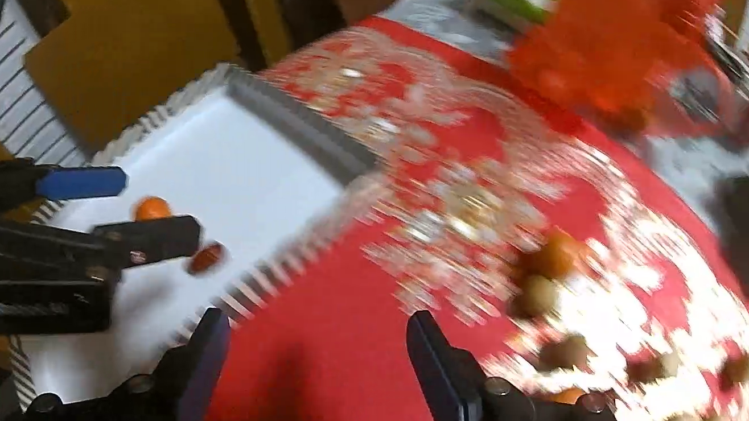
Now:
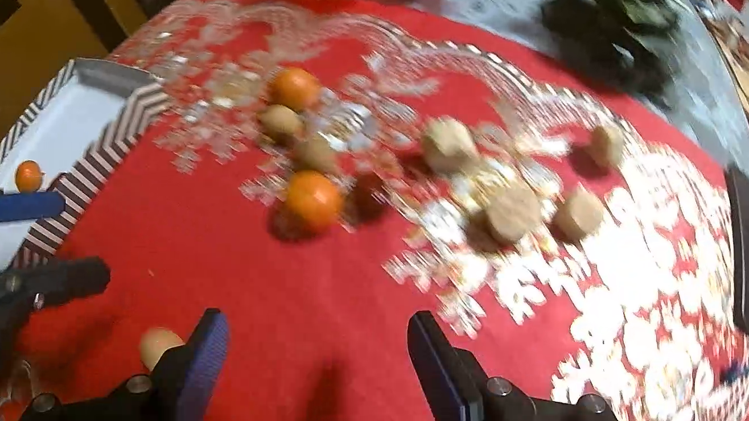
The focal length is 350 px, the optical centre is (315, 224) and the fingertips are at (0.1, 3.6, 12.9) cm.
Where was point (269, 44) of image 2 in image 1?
[505, 155]
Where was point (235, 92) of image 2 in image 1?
[474, 217]
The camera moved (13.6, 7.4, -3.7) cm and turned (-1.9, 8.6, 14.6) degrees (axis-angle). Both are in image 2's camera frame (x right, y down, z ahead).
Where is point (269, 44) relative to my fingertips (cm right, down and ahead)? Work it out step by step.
Same point in image 1: (505, 155)
Lens distortion: too large to triangulate
Depth by eye ≈ 29.5 cm
Right of the camera ≈ -4.3 cm
Down from the camera ≈ -16.9 cm
Offset = (right, down, depth) - fingertips = (-4.3, -16.9, 29.5) - (0.1, 3.6, 12.9) = (-4.4, -20.5, 16.6) cm
Between the fingers? no
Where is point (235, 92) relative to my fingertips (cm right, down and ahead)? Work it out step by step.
Same point in image 1: (474, 217)
Lens distortion: too large to triangulate
Depth by eye ≈ 27.1 cm
Right of the camera ≈ -6.6 cm
Down from the camera ≈ -11.0 cm
Offset = (right, down, depth) - fingertips = (-6.6, -11.0, 27.1) - (0.1, 3.6, 12.9) = (-6.7, -14.6, 14.2) cm
Between the fingers? no
